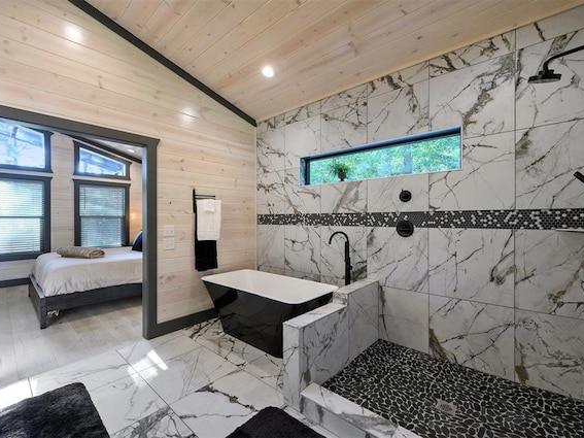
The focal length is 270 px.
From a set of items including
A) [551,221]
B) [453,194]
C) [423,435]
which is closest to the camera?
[423,435]

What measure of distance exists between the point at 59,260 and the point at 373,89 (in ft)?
15.2

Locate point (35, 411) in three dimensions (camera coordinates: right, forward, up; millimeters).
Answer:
(-1690, 1803, -1271)

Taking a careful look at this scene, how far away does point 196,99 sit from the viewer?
3257mm

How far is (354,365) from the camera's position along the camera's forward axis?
2221mm

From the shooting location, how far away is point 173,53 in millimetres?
2916

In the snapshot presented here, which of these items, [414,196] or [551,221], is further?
[414,196]

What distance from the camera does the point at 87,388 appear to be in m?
2.07

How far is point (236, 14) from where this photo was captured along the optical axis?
2312mm

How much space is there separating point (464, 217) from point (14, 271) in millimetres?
7338

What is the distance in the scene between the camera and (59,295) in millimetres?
3265

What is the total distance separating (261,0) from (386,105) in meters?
1.41

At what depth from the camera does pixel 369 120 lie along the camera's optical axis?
272 centimetres

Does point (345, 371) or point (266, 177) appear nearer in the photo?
point (345, 371)

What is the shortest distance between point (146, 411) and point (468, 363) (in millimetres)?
2431

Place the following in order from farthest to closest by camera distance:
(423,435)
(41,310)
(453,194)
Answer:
(41,310) → (453,194) → (423,435)

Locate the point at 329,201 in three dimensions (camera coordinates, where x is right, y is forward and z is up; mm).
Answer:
(428, 3050, 201)

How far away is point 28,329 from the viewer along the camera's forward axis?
3.15m

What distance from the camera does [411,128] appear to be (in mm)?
2454

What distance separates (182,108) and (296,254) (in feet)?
7.17

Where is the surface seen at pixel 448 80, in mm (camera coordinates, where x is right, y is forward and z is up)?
(1336, 2248, 1176)

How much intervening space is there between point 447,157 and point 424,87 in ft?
2.16
